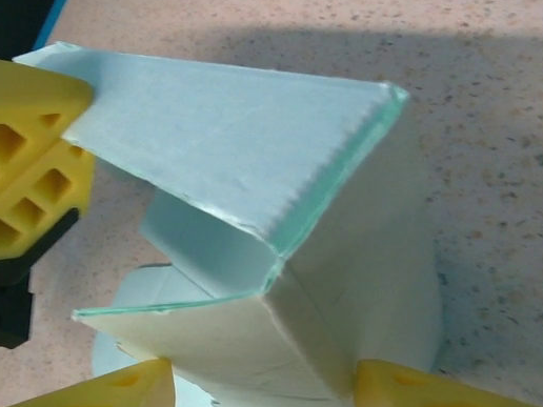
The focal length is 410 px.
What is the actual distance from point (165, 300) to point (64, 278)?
13.3cm

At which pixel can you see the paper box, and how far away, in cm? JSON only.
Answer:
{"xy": [236, 170], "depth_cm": 7.9}

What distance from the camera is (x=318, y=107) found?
8.0cm

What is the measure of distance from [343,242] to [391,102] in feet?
0.087

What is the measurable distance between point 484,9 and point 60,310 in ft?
1.069

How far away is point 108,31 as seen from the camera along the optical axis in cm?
43.0

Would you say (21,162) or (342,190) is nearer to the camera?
(342,190)

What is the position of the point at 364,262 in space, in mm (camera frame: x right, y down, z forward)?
(19, 12, 83)

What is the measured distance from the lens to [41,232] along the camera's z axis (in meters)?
0.138

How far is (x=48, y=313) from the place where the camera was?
0.315 m

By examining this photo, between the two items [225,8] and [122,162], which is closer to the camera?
[122,162]

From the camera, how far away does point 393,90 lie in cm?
7.6

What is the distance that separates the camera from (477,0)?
0.589 ft

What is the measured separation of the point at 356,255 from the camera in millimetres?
80

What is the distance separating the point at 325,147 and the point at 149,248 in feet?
0.695

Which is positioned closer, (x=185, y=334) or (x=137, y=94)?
(x=185, y=334)

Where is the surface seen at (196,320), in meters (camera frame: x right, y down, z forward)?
(-0.013, 0.021, 0.072)

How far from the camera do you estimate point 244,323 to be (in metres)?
0.068
